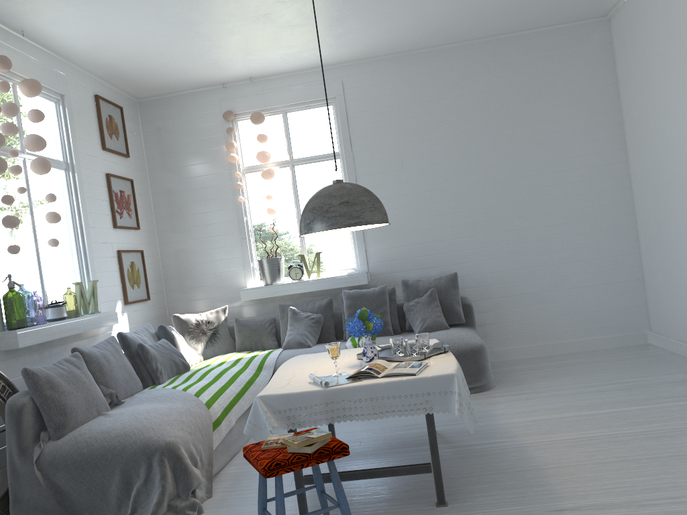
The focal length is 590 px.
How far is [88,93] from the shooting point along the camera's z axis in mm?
6103

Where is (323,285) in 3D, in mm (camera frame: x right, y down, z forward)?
(-233, 202, 6782)

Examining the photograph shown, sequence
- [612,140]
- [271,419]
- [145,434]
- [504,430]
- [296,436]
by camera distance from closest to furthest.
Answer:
[296,436], [271,419], [145,434], [504,430], [612,140]

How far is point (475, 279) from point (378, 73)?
2.66 metres

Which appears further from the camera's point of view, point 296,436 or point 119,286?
point 119,286

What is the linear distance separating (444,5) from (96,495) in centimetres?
506

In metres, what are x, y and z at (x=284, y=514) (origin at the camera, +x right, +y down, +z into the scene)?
(-0.26, 1.10, 2.66)

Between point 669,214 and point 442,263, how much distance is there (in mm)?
2365

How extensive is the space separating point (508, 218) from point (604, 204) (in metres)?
1.07

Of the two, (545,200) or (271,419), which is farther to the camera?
(545,200)

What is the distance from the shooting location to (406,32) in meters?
6.26

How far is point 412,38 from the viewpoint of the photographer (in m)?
6.47

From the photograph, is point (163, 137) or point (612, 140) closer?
point (612, 140)

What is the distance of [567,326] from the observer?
6.79 metres

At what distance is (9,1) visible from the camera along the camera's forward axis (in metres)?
4.48

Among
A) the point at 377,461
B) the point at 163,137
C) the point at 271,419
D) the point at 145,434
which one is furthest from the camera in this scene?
the point at 163,137

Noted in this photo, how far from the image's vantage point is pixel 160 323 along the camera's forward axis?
7.05 m

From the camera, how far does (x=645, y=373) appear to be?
5407 millimetres

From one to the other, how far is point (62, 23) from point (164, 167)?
2435mm

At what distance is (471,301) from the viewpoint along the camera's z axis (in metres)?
6.89

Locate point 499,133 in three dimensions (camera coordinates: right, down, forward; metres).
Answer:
(1.78, -1.54, 6.80)

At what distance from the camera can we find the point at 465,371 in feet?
18.2

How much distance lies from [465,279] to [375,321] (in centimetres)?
333
